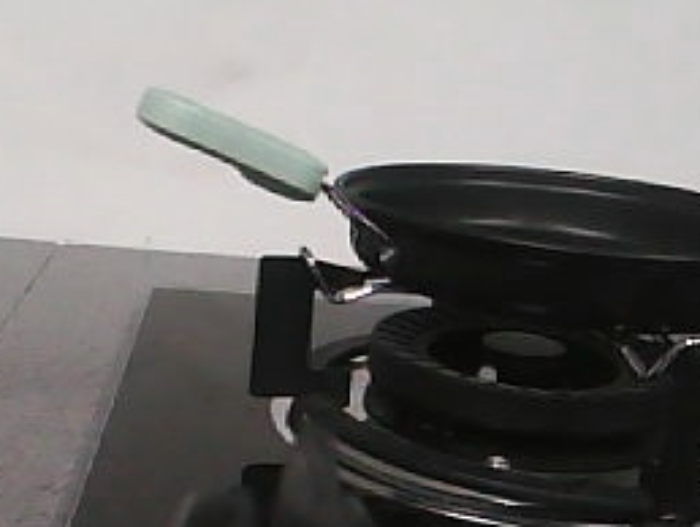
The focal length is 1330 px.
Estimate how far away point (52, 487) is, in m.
0.42
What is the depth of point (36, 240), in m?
0.75
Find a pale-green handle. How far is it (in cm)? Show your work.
Pixel: (229, 142)
Endpoints: (141, 98), (323, 189)
Size in the image = √((323 - 141)² + (189 - 98)²) = 203 px
Physical size ≈ 6.2 cm
Distance from the camera = focal length × physical size / size in the image = 1330 × 6.2 / 203 = 40.6 cm
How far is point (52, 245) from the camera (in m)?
0.74
